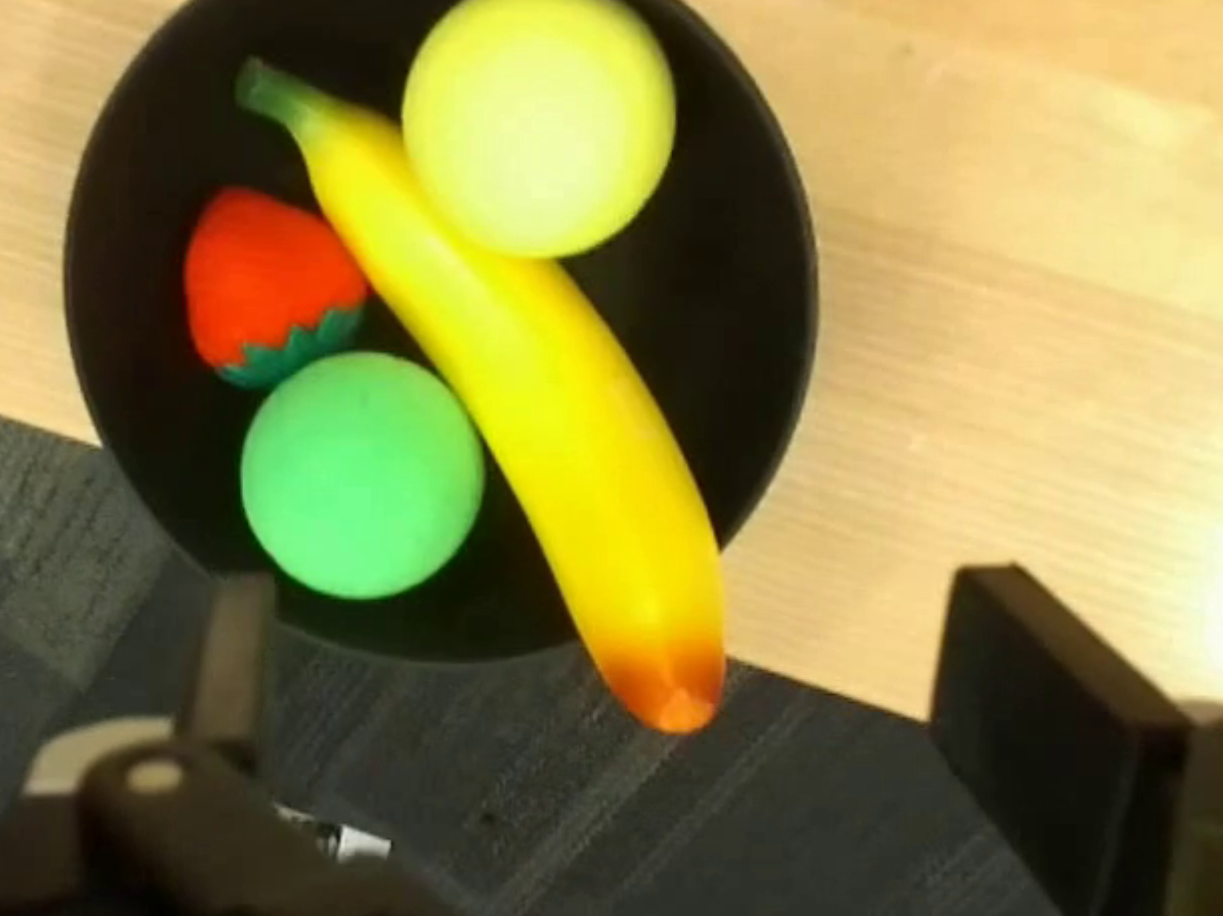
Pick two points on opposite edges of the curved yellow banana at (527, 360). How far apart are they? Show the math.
True size ≈ 3.6 cm
Edges: (464, 401), (598, 316)
Apparent size = √((598 - 464)² + (401 - 316)²) = 159 px
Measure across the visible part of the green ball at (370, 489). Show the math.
True size ≈ 5.9 cm
Edges: (295, 377), (428, 577)
Apparent size = √((428 - 295)² + (577 - 377)²) = 240 px
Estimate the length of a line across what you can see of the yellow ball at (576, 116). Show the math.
True size ≈ 5.9 cm
Edges: (401, 116), (674, 116)
Apparent size = 674 - 401 = 273 px
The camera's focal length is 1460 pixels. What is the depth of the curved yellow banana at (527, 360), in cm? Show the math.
Distance from the camera = focal length × true size / apparent size = 1460 × 3.6 / 159 = 33.1 cm
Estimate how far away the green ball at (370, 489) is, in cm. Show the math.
Distance from the camera = focal length × true size / apparent size = 1460 × 5.9 / 240 = 35.9 cm
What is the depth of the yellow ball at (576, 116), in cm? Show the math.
Distance from the camera = focal length × true size / apparent size = 1460 × 5.9 / 273 = 31.6 cm
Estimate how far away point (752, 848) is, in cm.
130.2
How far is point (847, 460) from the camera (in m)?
0.382
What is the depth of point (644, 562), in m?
0.309
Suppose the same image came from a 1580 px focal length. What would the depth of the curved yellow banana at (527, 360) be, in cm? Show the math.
Distance from the camera = focal length × true size / apparent size = 1580 × 3.6 / 159 = 35.8 cm
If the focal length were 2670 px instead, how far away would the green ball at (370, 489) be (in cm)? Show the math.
Distance from the camera = focal length × true size / apparent size = 2670 × 5.9 / 240 = 65.6 cm
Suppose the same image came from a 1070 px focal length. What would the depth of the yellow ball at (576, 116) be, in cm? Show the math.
Distance from the camera = focal length × true size / apparent size = 1070 × 5.9 / 273 = 23.1 cm
